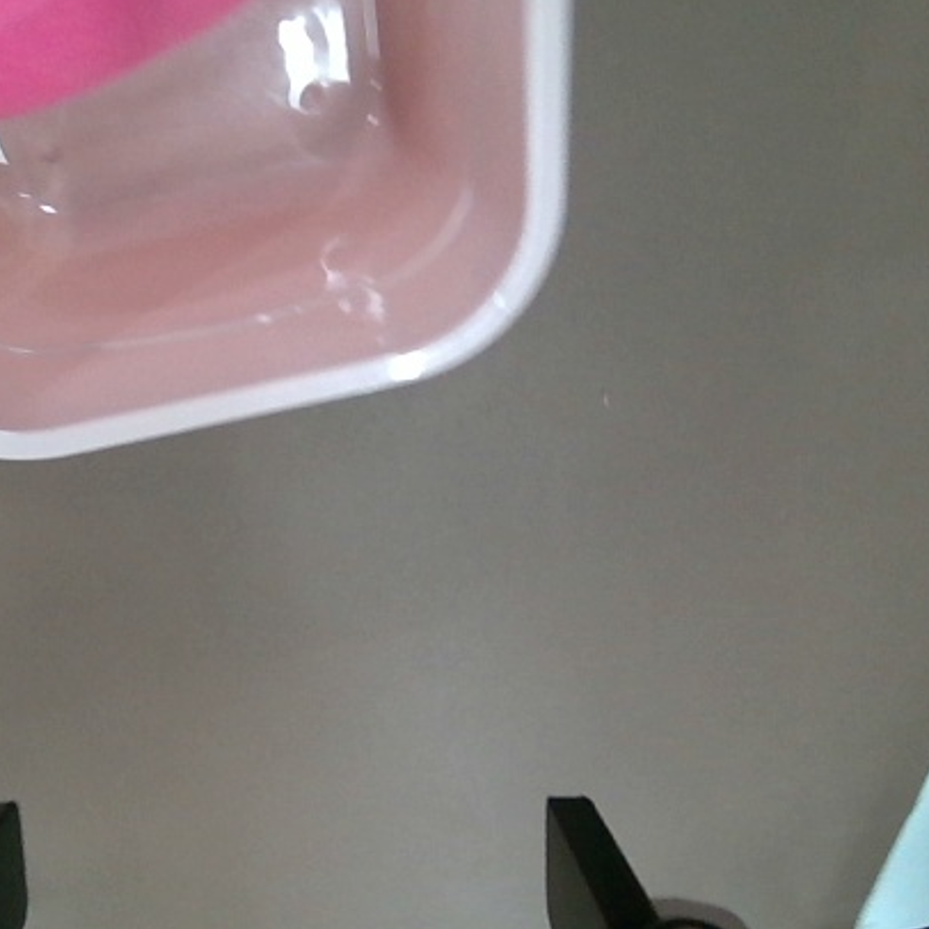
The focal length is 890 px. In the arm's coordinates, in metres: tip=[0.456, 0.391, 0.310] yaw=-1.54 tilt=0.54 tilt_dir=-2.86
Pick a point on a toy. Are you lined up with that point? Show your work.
Toy: at (19, 10)
Spot straight below the gripper: (225, 339)
Gap right in the image ≈ -0.054 m
Gap up in the image ≈ 0.104 m
Image right, in the arm's axes = (cos(yaw), sin(yaw)) = (cos(-1.54), sin(-1.54)) = (0.031, -1.000)
Image up, in the arm's axes = (-sin(yaw), cos(yaw)) = (1.000, 0.031)
Move = gap right × image right + gap up × image up = -0.054 × (0.031, -1.000) + 0.104 × (1.000, 0.031) = (0.102, 0.057) m
Target = tip + move = (0.456, 0.391) + (0.102, 0.057) = (0.558, 0.448) m
Distance to move = √(0.102² + 0.057²) = 0.117 m
Lined up (within 0.02 m)? 0.117 ≥ 0.02, so no
